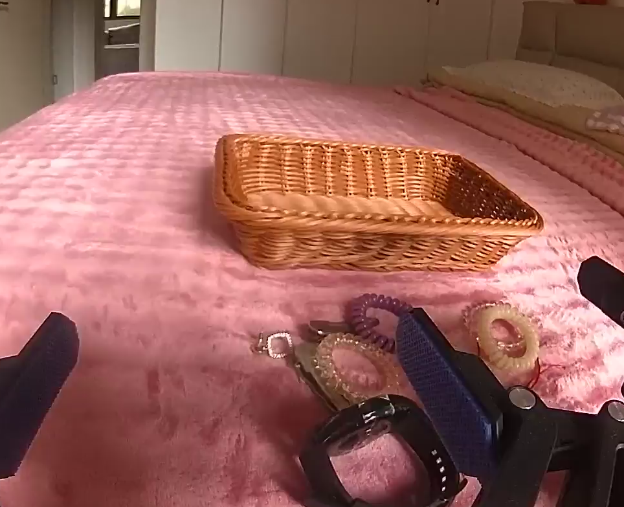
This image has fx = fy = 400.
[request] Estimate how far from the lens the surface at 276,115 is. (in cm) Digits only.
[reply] 78.1
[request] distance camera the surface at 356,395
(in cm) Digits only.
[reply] 20.9
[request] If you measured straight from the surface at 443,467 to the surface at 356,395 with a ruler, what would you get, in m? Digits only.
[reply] 0.066
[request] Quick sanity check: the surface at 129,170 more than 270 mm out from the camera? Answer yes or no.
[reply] yes
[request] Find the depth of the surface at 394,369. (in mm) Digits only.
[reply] 233
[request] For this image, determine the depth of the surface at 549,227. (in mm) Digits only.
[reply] 478
